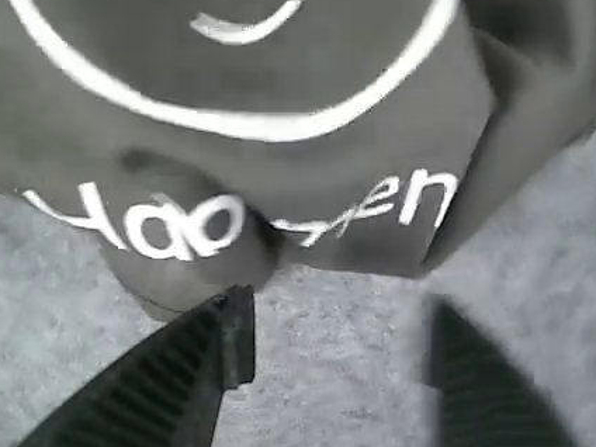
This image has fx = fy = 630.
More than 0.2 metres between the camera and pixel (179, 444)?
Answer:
nope
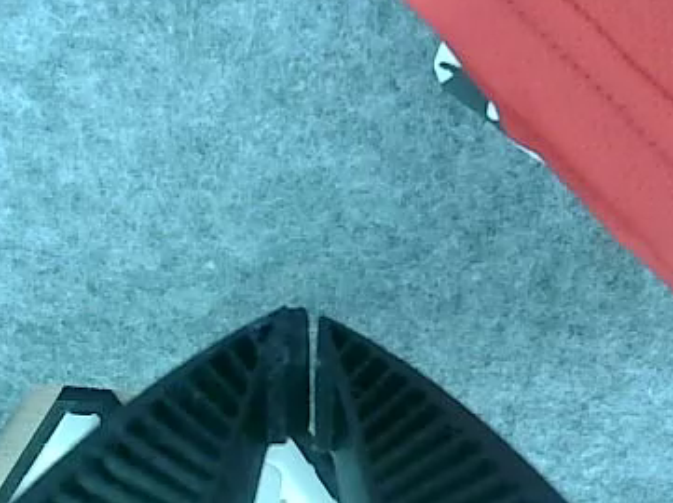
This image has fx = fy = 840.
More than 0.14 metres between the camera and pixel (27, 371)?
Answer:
yep
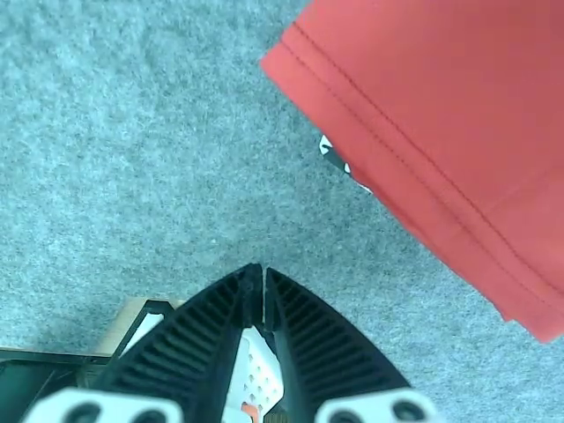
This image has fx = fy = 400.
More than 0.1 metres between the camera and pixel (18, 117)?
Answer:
yep
